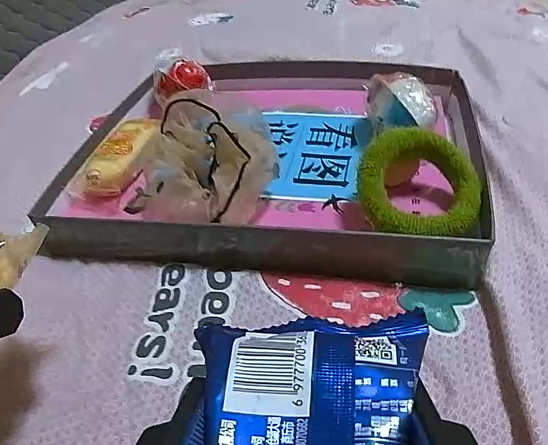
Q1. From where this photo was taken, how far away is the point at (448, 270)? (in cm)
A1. Approx. 21.7 centimetres

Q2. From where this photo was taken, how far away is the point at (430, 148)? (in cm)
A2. Approx. 25.1 centimetres

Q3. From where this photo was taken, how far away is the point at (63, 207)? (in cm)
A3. Approx. 31.0 centimetres

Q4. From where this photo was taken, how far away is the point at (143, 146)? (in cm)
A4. Approx. 32.7 centimetres

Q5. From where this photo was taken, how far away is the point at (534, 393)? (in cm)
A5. Approx. 15.3 centimetres

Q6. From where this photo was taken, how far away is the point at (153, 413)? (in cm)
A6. Approx. 18.1 centimetres

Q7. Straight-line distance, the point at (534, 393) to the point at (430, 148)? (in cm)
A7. Approx. 15.6 centimetres

